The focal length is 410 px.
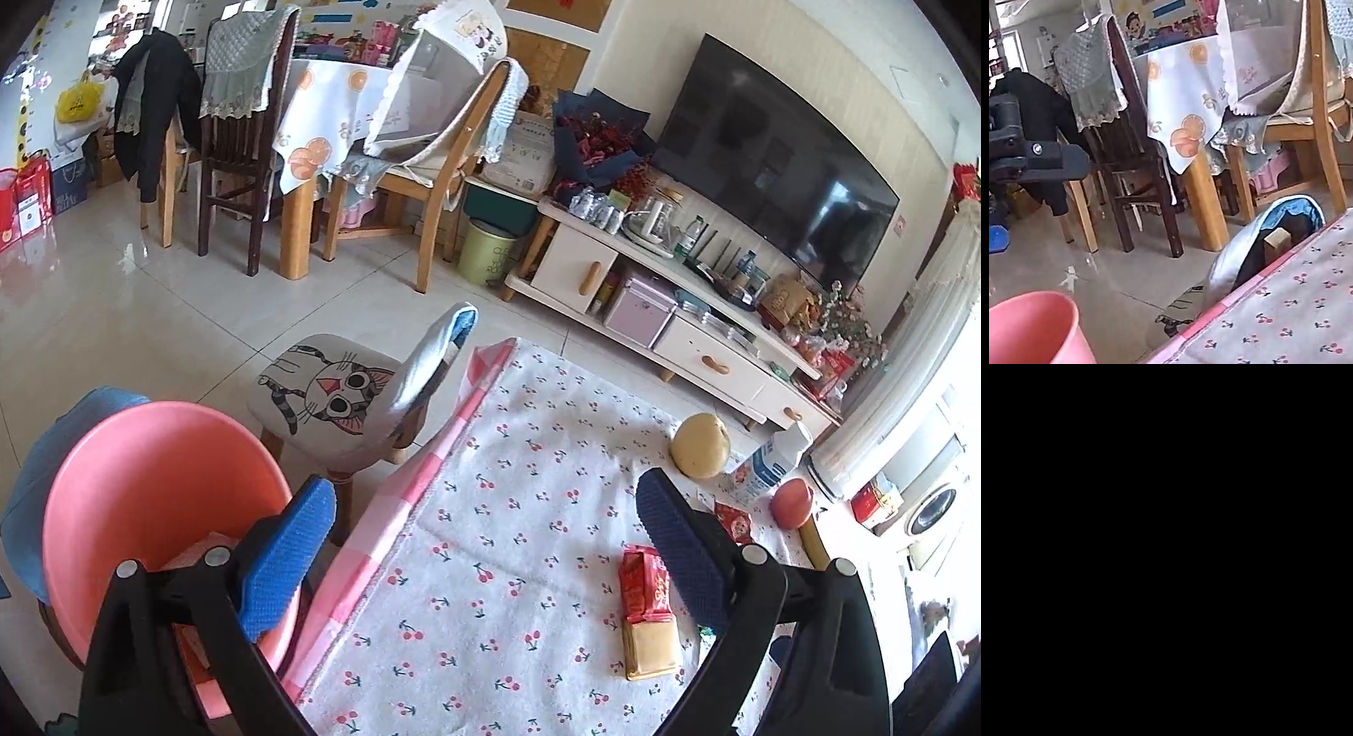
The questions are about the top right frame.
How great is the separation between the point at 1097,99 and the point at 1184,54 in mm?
342

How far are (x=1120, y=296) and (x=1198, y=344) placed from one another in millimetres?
1192

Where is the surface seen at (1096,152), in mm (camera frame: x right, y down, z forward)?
(-323, -131, 1739)

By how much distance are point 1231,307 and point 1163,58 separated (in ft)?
3.694

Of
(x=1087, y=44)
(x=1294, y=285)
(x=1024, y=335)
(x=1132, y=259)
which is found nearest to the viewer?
(x=1294, y=285)

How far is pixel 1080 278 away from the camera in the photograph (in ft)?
5.780

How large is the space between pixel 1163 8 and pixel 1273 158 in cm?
126.1

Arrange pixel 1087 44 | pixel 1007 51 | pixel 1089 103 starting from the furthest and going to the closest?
pixel 1007 51
pixel 1089 103
pixel 1087 44

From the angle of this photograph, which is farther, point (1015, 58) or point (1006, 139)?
point (1015, 58)

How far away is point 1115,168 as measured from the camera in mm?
1689

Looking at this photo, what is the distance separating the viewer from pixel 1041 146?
0.597ft

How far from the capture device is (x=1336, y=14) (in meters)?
1.191

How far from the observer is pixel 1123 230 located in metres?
1.812

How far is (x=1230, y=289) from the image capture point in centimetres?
48.1

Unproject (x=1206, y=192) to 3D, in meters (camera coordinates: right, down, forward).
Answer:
(0.128, 0.039, 1.496)

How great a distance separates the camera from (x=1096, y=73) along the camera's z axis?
1.397 metres

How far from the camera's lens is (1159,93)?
136.2 cm

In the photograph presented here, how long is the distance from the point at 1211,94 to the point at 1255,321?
111.6cm

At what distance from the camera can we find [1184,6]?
2305 mm

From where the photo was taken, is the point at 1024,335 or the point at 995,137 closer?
the point at 995,137

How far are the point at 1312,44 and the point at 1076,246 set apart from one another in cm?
154.7

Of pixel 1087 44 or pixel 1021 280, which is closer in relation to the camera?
pixel 1087 44

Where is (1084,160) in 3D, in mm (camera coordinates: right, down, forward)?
(-45, -12, 209)
